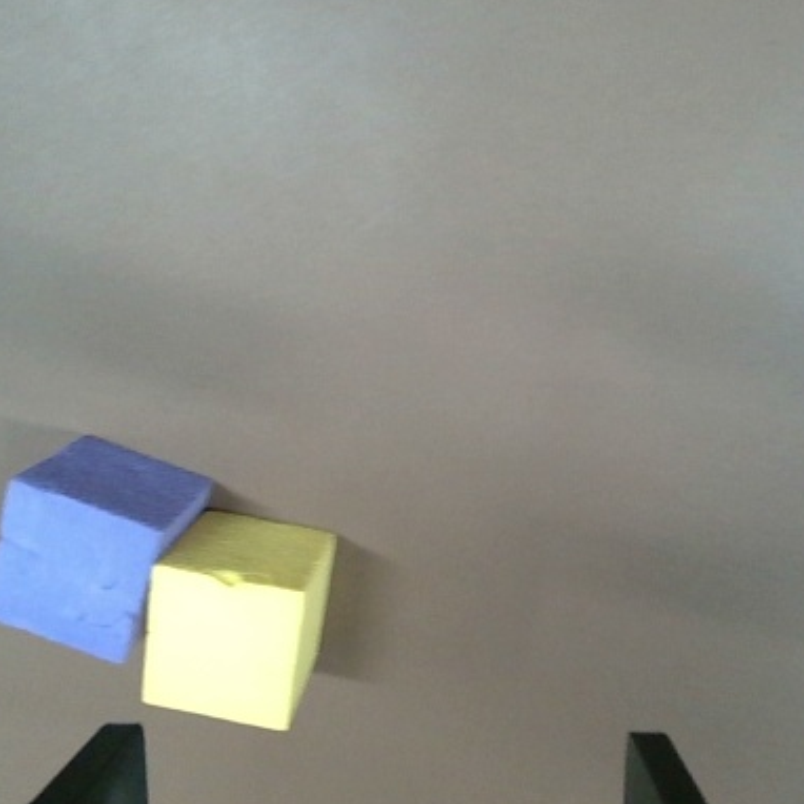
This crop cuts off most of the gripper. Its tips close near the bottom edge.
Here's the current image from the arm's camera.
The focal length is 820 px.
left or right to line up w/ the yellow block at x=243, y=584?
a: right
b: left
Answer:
b
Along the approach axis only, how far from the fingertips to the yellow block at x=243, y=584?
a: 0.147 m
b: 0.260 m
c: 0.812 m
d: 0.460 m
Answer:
a
